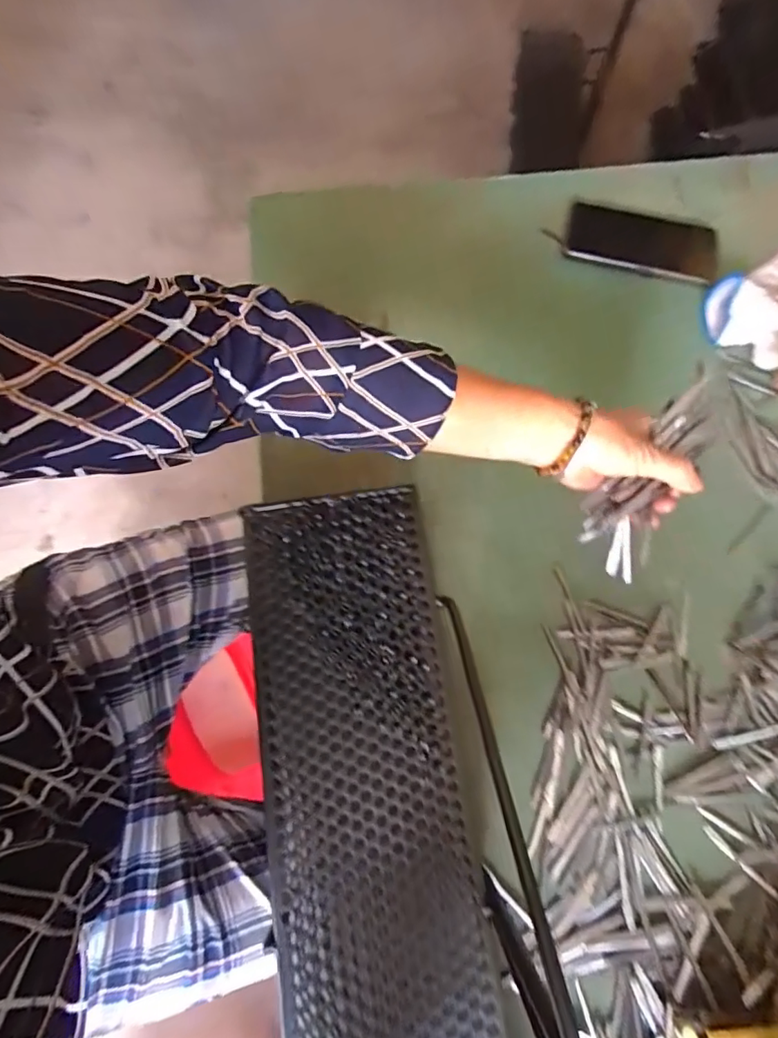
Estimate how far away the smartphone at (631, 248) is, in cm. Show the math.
Edges: (565, 229), (718, 259)
Physical size across the line of sight ≈ 16.8 cm
Size in pixels = sqrt((718 - 565)^2 + (259 - 229)^2) = 156 px
Focal length ≈ 520 px
Depth = focal length * physical size / size in pixels = 520 * 16.8 / 156 = 56.0 cm
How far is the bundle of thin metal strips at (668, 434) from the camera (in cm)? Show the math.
Edges: (711, 375), (605, 569)
Physical size across the line of sight ≈ 17.0 cm
Size in pixels = sqrt((711 - 605)^2 + (569 - 375)^2) = 221 px
Depth = focal length * physical size / size in pixels = 520 * 17.0 / 221 = 40.0 cm
